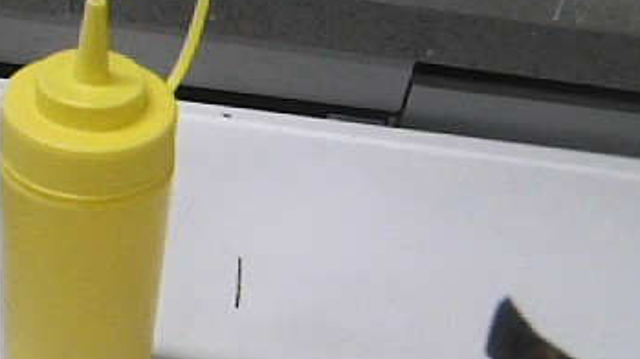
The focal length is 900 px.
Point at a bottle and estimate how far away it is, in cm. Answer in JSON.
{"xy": [87, 116], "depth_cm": 28.9}
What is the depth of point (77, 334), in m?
0.34
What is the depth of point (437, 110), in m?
0.61
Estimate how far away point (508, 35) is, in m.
0.55
